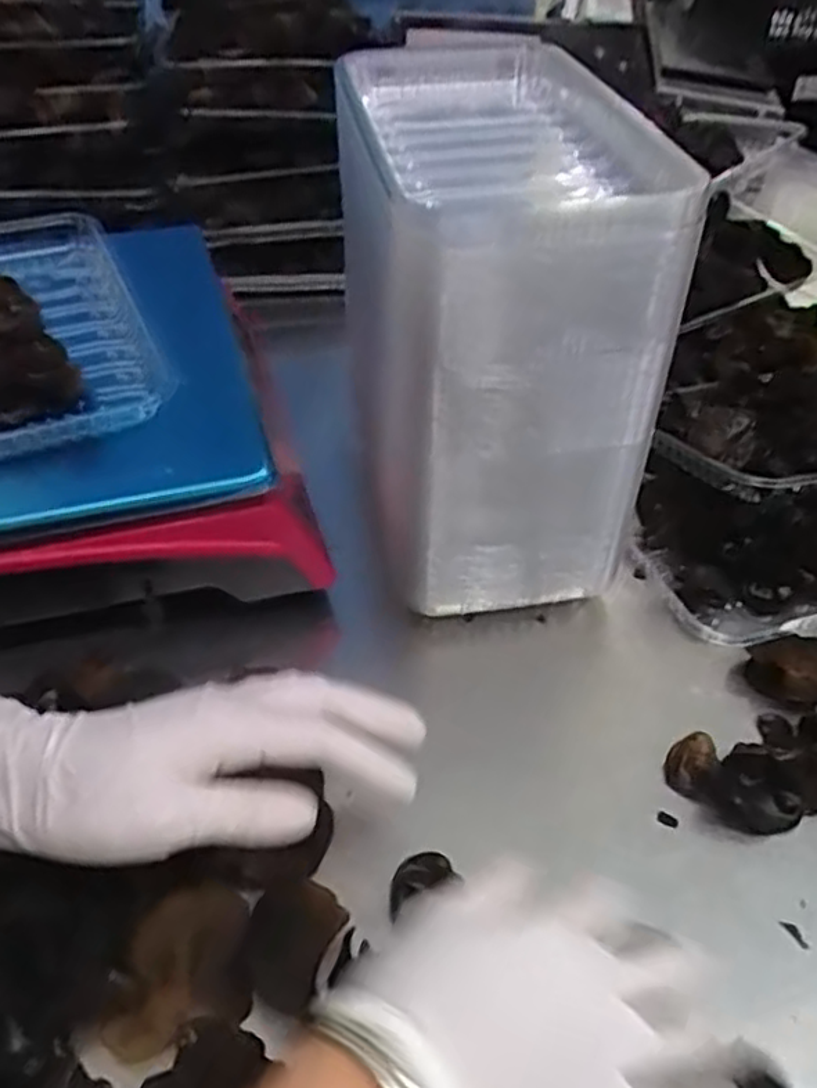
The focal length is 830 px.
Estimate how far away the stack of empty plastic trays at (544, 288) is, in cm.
48.8
